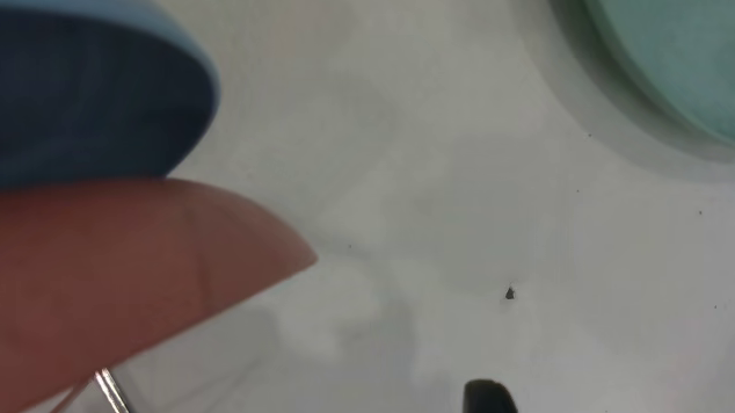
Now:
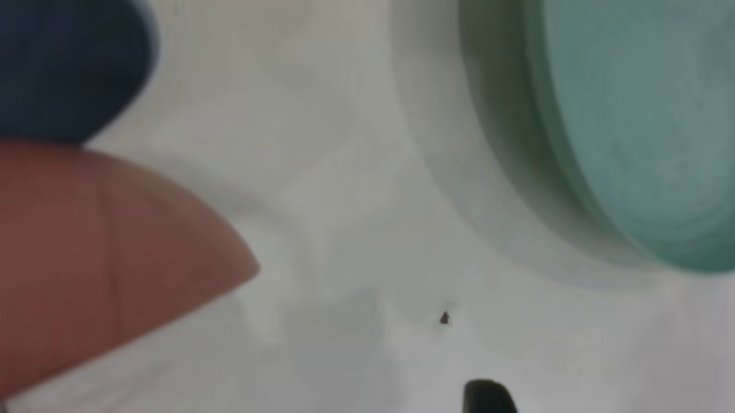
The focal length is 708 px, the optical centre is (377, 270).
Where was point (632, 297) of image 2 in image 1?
[697, 256]
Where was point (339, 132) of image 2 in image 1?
[392, 133]
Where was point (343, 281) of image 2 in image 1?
[410, 269]
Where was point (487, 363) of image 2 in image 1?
[558, 332]
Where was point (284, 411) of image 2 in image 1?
[369, 391]
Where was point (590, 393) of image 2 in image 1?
[663, 353]
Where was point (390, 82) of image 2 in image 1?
[434, 81]
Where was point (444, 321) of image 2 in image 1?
[510, 297]
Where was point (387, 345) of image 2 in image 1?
[457, 323]
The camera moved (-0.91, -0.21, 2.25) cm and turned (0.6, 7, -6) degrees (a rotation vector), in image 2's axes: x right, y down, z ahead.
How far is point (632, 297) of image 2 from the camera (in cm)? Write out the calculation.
In image 1: (697, 256)
Lens distortion: small
With the camera's turn undone = (697, 256) rotated by (-0.6, -7, 6) degrees = (597, 291)
Parallax in x = 597 - 632 = -35 px
Pixels from centre = 597 - 377 = 220 px
Depth = (focal length × move right - pixels from centre × move ahead) / parallax = (708 × (-0.91) - 220 × 2.25) / (-35) = (-644.28 - 495) / (-35) = -1139.28 / (-35) = 32.6 cm
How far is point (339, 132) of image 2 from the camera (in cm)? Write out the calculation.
In image 1: (392, 133)
Lens distortion: small
With the camera's turn undone = (392, 133) rotated by (-0.6, -7, 6) degrees = (319, 138)
Parallax in x = 319 - 339 = -20 px
Pixels from centre = 319 - 377 = -58 px
Depth = (focal length × move right - pixels from centre × move ahead) / parallax = (708 × (-0.91) - (-58) × 2.25) / (-20) = (-644.28 - (-130.5)) / (-20) = -513.78 / (-20) = 25.7 cm
